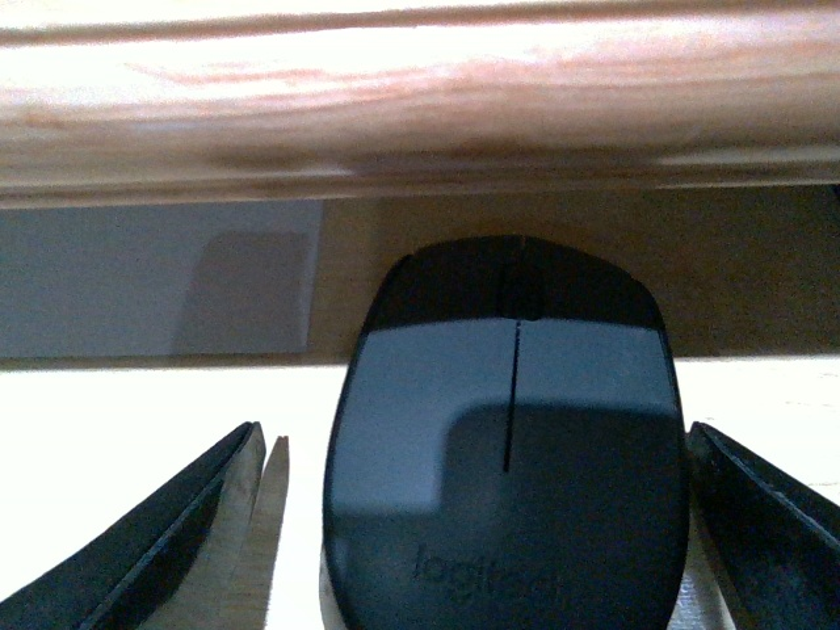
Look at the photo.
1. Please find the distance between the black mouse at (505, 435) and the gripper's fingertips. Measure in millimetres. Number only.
18
